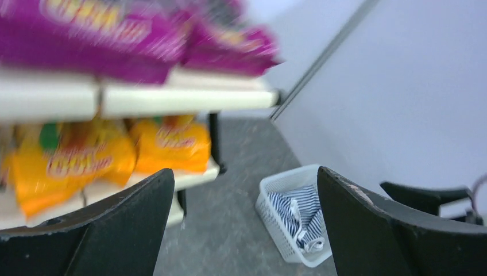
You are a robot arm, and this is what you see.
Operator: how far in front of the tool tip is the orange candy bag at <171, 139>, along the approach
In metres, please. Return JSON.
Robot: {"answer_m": 0.185}
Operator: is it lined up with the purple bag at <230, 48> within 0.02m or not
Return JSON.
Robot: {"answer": false}
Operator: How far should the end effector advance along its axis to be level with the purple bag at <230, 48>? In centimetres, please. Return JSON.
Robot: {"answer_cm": 19.0}
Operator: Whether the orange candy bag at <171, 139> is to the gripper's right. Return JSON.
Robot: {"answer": false}
